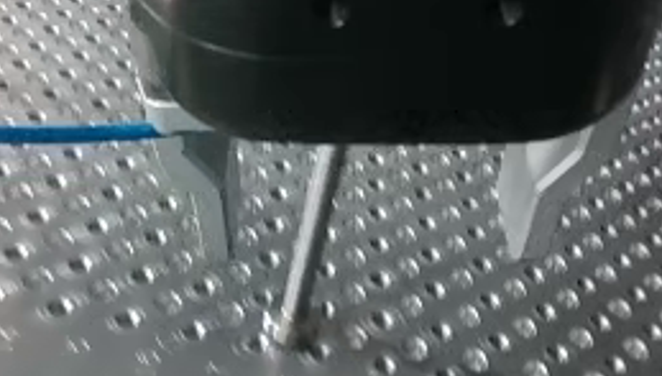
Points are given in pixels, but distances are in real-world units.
Measure the spot at pixel (169, 272) to the spot at pixel (44, 369), straight line.
5.4 cm
Is the spot at pixel (540, 282) nearer to the point the photo was taken from than the thin post at pixel (313, 236)?
no
From this vantage point, how far off is the spot at pixel (169, 272)?
25.4 cm
Could you estimate how far the spot at pixel (44, 369) is from the camera?
21.2 cm
